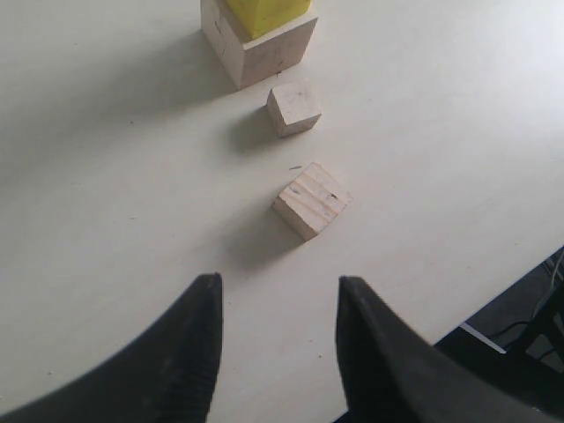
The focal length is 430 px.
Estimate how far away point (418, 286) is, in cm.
43.0
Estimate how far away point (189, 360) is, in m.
0.082
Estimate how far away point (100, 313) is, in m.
0.380
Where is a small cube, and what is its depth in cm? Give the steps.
Pixel: (310, 203)
Opposite edges: (289, 224), (334, 179)
Size in the image = sqrt((334 - 289)**2 + (224 - 179)**2) = 64 px
Real size ~ 6.1 cm
Depth = focal length * real size / size in the image = 430 * 6.1 / 64 = 41.0 cm
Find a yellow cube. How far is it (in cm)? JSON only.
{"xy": [261, 17], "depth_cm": 35.4}
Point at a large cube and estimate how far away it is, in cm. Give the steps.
Pixel: (251, 61)
Opposite edges: (209, 42), (305, 49)
Size in the image = sqrt((305 - 209)**2 + (49 - 42)**2) = 96 px
Real size ~ 9.8 cm
Depth = focal length * real size / size in the image = 430 * 9.8 / 96 = 43.9 cm
